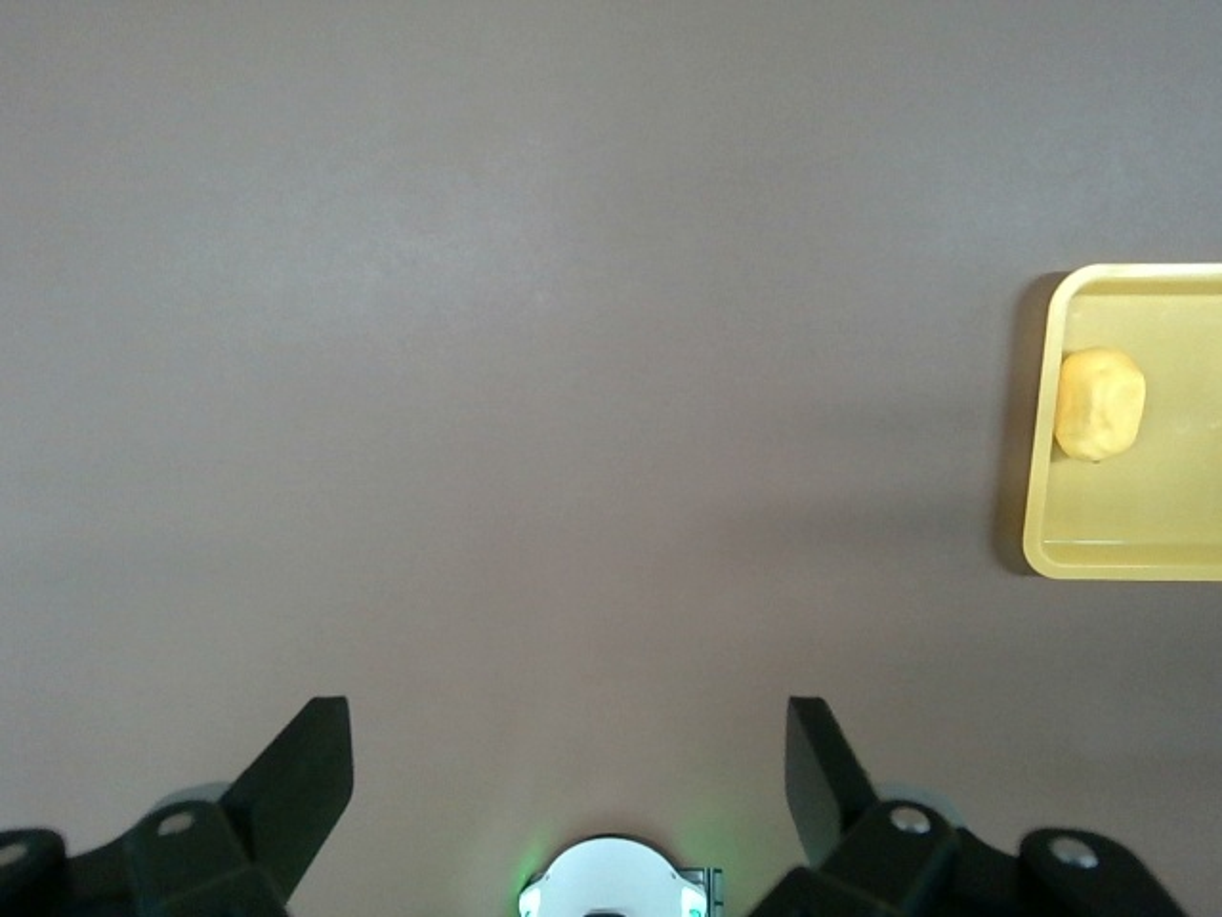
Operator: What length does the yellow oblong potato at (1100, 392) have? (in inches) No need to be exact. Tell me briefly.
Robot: A ruler laid along the yellow oblong potato at (1100, 392) would read about 4 inches.
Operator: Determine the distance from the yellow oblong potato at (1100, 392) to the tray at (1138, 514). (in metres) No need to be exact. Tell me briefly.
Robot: Going straight from the yellow oblong potato at (1100, 392) to the tray at (1138, 514) covers 0.13 metres.
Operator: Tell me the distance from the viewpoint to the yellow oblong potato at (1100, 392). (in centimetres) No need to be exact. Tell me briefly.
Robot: The distance from the camera to the yellow oblong potato at (1100, 392) is 58 centimetres.
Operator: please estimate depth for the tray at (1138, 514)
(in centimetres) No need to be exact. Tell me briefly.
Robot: In this image, the depth of the tray at (1138, 514) is roughly 64 centimetres.
